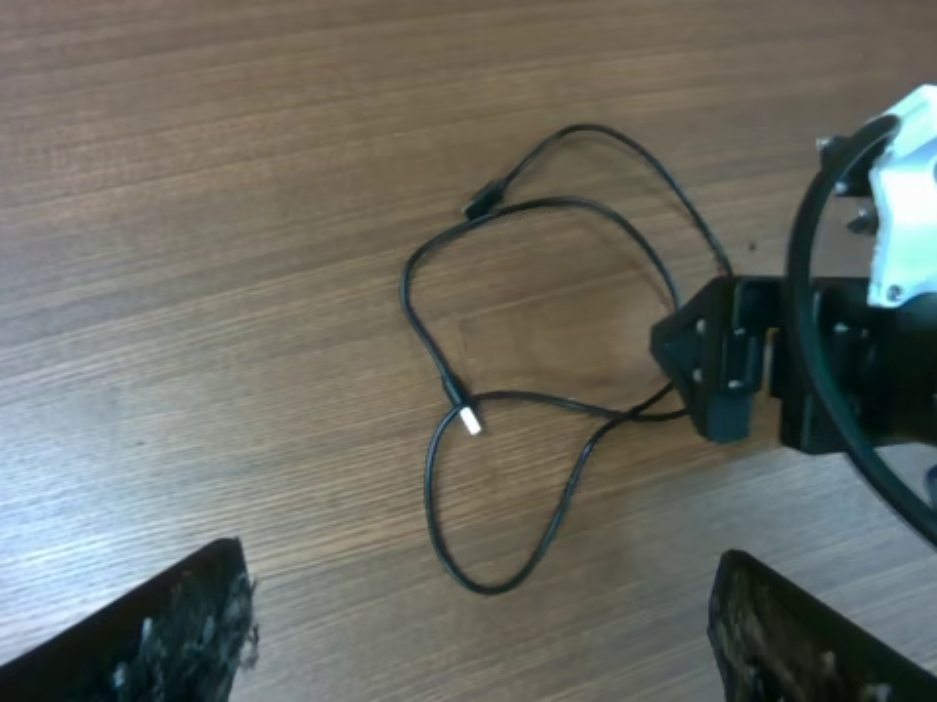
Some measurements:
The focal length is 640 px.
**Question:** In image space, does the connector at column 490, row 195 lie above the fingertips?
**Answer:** Yes.

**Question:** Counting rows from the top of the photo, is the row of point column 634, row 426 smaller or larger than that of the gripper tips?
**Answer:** Smaller.

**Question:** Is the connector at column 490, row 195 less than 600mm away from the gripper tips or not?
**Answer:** Yes.

